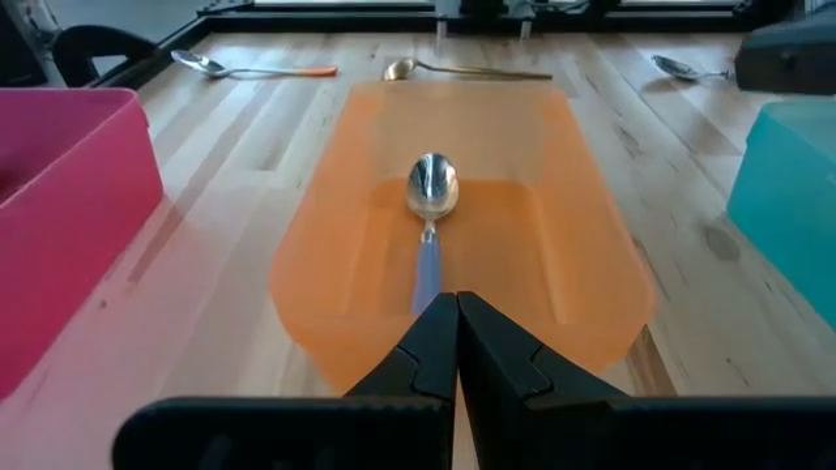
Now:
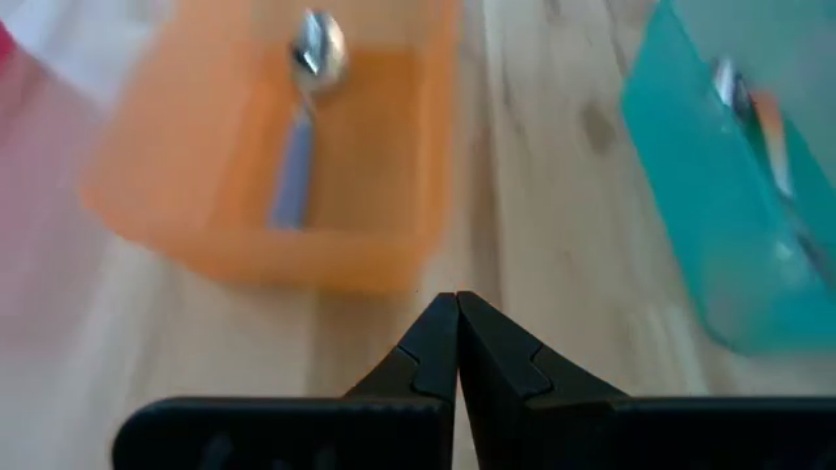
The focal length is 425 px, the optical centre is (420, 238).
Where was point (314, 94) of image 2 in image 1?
[431, 217]
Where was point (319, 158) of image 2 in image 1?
[444, 273]
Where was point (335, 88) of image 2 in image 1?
[447, 211]
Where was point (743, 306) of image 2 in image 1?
out of view
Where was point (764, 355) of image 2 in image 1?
out of view
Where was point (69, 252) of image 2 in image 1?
[200, 366]
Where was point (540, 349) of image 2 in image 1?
on the gripper
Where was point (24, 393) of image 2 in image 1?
out of view
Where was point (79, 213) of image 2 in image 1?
[211, 327]
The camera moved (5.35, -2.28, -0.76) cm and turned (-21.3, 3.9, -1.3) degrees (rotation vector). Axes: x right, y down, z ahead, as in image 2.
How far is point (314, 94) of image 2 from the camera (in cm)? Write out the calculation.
Match in image 1: (431, 217)
Lens distortion: small
With the camera's turn undone = (431, 217) rotated by (21.3, -3.9, 1.3) degrees = (404, 47)
Disparity in x = 404 - 314 = 90 px
Pixels from centre = 404 - 420 = -16 px
Depth = (focal length × move right - pixels from centre × move ahead) / disparity = (425 × 5.35 - (-16) × (-0.76)) / 90 = (2273.75 - 12.16) / 90 = 2261.59 / 90 = 25.1 cm
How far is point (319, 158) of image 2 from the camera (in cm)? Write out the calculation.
Match in image 1: (444, 273)
Lens distortion: small
With the camera's turn undone = (444, 273) rotated by (21.3, -3.9, 1.3) degrees = (416, 112)
Disparity in x = 416 - 319 = 97 px
Pixels from centre = 416 - 420 = -4 px
Depth = (focal length × move right - pixels from centre × move ahead) / disparity = (425 × 5.35 - (-4) × (-0.76)) / 97 = (2273.75 - 3.04) / 97 = 2270.71 / 97 = 23.4 cm
